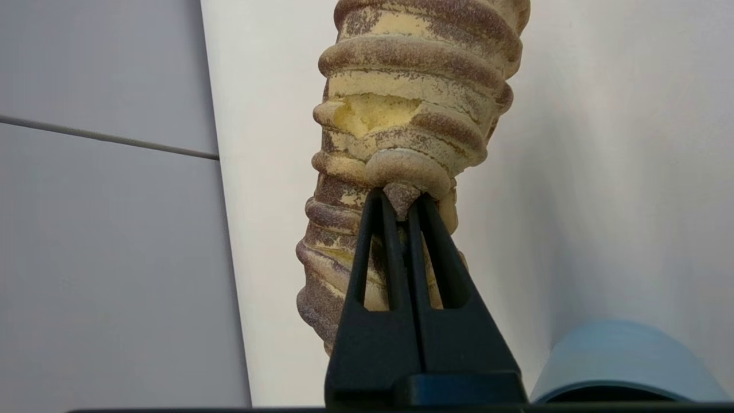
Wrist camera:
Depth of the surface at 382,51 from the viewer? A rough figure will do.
~0.11 m.
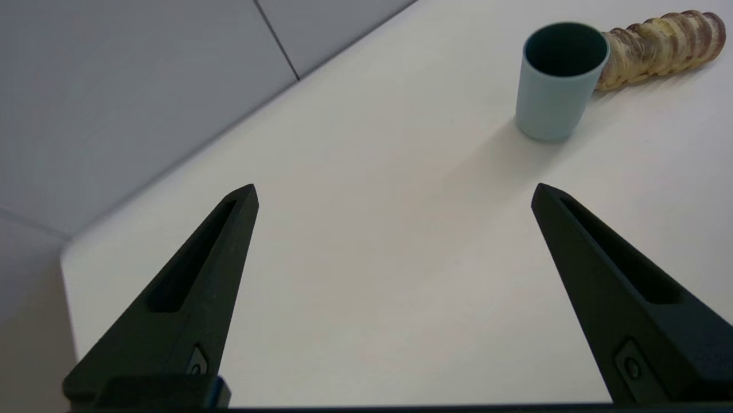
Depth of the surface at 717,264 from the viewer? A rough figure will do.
~0.32 m.
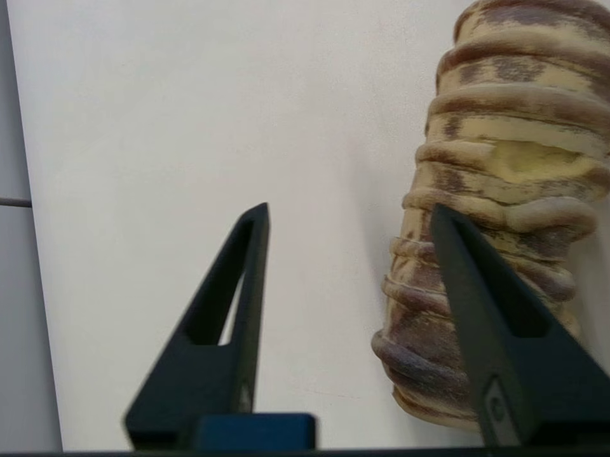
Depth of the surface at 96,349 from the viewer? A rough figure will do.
~0.29 m.
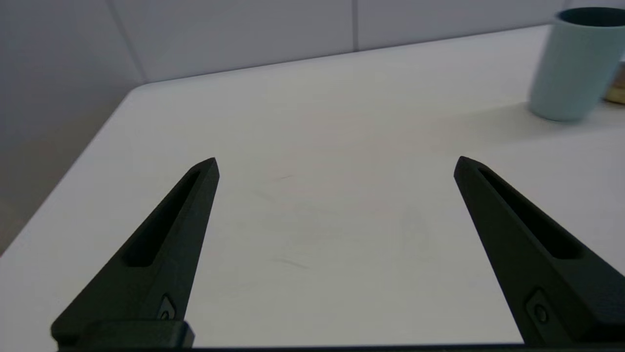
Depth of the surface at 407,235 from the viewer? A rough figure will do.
~0.26 m.
